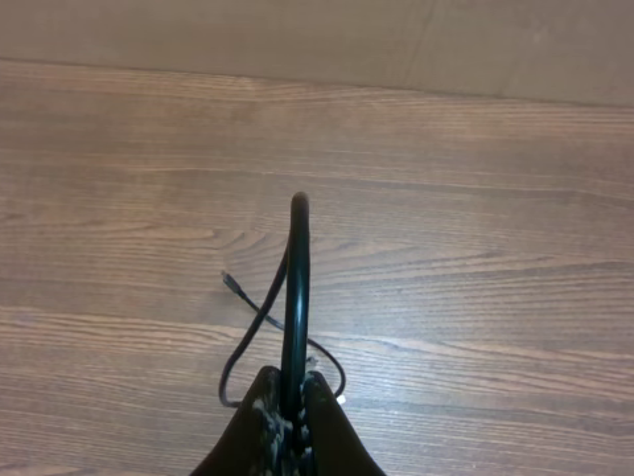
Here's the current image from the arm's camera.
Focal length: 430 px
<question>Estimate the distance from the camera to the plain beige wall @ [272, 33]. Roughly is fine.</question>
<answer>58 cm</answer>
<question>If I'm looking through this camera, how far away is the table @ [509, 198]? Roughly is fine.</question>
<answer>60 cm</answer>
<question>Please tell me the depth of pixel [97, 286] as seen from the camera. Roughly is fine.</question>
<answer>52 cm</answer>
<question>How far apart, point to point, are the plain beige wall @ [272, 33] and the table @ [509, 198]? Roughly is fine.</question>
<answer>40 cm</answer>
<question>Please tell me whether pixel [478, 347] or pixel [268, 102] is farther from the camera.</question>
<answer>pixel [268, 102]</answer>
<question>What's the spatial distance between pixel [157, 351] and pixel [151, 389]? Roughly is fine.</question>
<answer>4 cm</answer>
